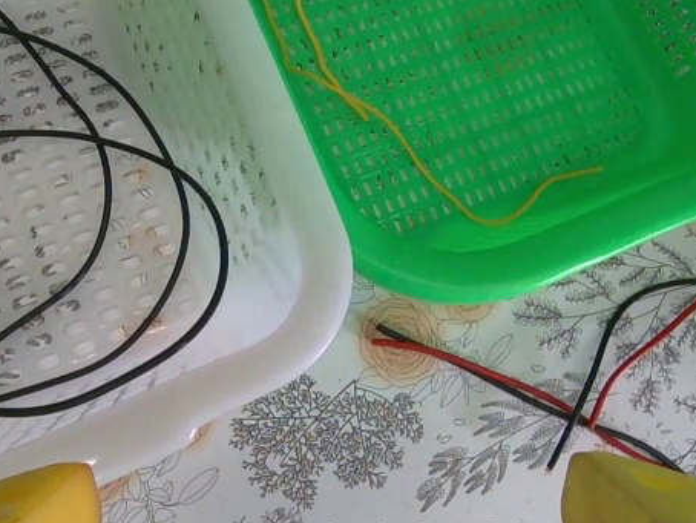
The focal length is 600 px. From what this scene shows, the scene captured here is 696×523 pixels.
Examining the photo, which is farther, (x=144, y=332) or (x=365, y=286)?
(x=365, y=286)

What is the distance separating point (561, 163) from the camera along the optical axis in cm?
31.6

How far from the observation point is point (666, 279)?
0.313 m

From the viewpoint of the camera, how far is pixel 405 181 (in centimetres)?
29.8

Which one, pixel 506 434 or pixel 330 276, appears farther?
pixel 506 434

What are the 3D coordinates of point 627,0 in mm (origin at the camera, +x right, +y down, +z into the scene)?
(153, -143, 334)

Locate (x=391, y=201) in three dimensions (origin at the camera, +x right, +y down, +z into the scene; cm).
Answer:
(2.1, -2.9, 29.4)

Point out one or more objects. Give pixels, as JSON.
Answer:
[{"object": "yellow cable", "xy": [413, 158]}]

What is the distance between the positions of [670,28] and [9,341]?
0.358m

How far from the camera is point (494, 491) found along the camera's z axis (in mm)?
272

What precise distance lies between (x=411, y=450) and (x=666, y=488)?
0.199m

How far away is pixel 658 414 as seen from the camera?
0.294m

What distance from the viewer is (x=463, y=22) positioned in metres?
0.326

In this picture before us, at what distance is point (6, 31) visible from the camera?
0.891 ft

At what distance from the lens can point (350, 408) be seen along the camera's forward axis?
0.270 m

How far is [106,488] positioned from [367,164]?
18.8cm

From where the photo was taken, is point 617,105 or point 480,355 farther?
point 617,105

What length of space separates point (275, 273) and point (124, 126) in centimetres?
13.3
